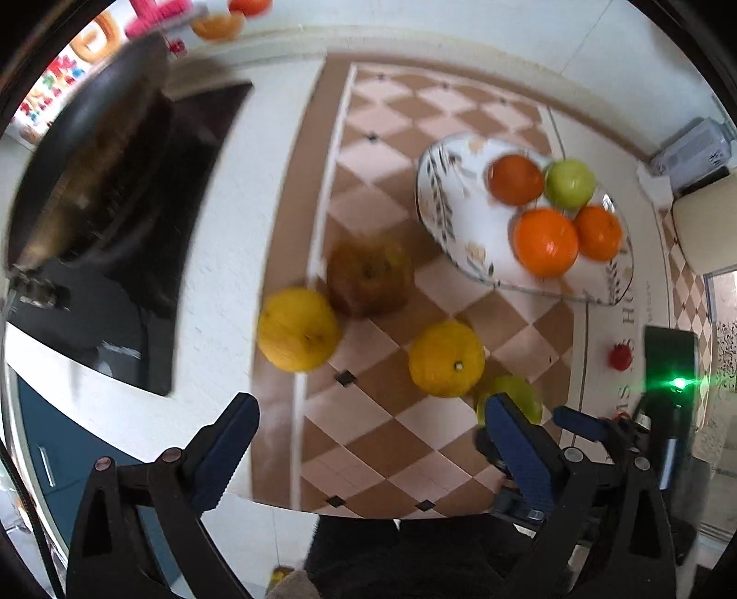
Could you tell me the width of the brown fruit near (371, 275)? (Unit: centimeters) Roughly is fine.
6

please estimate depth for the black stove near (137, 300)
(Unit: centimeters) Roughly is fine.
23

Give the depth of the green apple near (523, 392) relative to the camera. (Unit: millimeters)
196

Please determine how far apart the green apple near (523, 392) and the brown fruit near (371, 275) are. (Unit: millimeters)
150

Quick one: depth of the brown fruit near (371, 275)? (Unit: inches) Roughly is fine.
7

